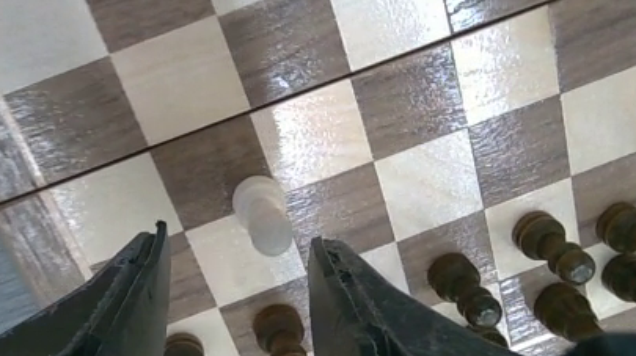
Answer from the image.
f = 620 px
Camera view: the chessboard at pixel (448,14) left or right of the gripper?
Right.

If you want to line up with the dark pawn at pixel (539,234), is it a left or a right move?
Right.

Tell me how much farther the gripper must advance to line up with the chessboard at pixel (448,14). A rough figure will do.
0.06 m.

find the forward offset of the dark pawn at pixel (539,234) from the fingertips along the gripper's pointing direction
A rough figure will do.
0.03 m.

